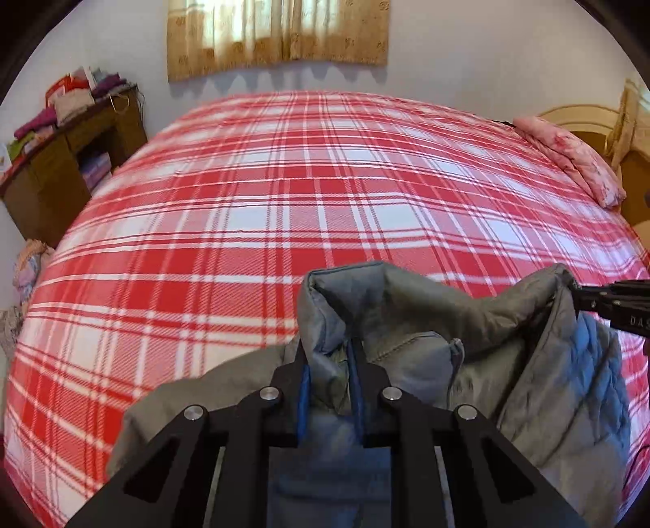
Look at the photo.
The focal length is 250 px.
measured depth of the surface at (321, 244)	24 cm
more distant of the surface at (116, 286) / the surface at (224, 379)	the surface at (116, 286)
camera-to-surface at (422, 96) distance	141 cm
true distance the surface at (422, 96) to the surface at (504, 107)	79 cm
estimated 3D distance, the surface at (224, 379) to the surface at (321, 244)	15 cm
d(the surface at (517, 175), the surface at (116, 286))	74 cm
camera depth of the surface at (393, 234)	25 cm
